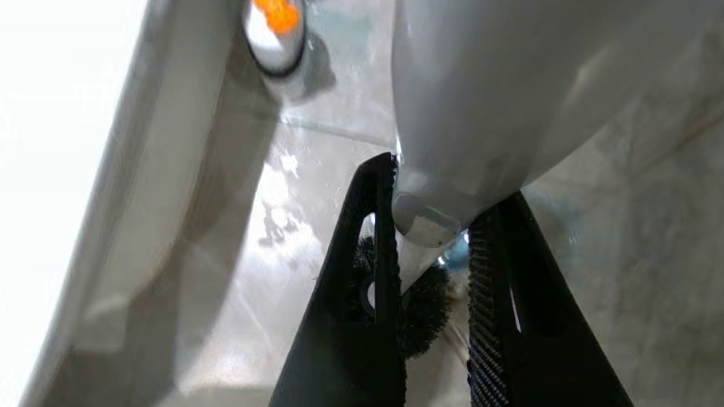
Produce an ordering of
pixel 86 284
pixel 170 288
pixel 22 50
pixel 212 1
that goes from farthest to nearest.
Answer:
pixel 170 288, pixel 212 1, pixel 86 284, pixel 22 50

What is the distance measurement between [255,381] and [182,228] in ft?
0.77

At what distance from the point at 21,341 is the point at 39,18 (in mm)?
183

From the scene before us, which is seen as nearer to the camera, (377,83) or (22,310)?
(22,310)

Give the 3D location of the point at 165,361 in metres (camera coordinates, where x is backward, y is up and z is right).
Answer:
(-0.710, -0.214, -0.267)

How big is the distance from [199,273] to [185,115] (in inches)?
8.64

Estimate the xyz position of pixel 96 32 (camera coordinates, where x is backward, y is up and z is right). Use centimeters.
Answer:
(-29.4, 9.7, -15.0)

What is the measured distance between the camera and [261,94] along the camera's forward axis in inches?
28.71

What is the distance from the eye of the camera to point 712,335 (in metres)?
0.72

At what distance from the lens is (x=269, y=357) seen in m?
0.72

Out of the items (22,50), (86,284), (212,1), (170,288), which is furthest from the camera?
(170,288)

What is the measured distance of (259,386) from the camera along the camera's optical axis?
72.1 centimetres

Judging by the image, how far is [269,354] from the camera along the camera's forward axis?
0.72m

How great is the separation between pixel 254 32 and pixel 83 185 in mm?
255

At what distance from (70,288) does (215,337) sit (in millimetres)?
431

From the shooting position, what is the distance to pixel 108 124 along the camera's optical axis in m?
0.30

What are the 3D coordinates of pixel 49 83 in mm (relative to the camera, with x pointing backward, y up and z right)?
(-293, 68, -176)

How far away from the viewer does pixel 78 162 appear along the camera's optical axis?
297mm

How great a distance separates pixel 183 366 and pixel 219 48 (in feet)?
1.43

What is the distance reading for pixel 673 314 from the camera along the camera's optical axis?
28.45 inches

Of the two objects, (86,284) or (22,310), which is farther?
(86,284)

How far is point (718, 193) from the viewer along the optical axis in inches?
29.08

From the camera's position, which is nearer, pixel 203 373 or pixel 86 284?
pixel 86 284
